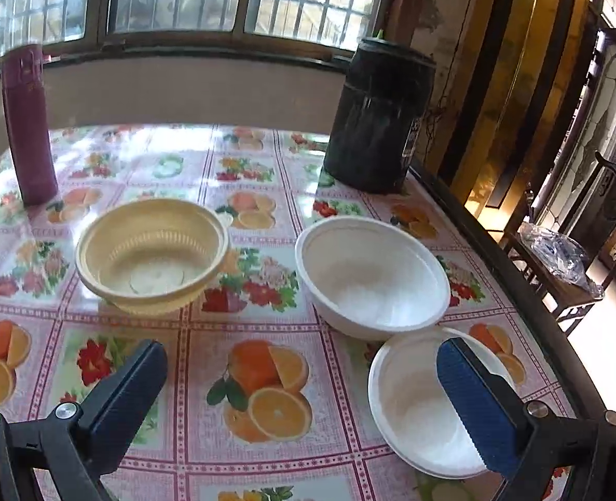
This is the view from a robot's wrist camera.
If I drew a straight line from the yellow bowl seen at (152,255) to the flowered tablecloth seen at (265,458), how long would it be? Tell me briefly.
Roughly 22.4 centimeters.
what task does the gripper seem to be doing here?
Probably picking up or stacking bowls
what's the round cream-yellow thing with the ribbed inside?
It's an empty plastic bowl.
The small white bowl seen at (421,413) is how far from the camera? Tell me briefly.
22.9 centimeters from the camera.
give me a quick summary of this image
A two-fingered gripper is over a table with a fruit-and-flower patterned cloth, with three bowls, a dark cylindrical container and a tall purple object on it.
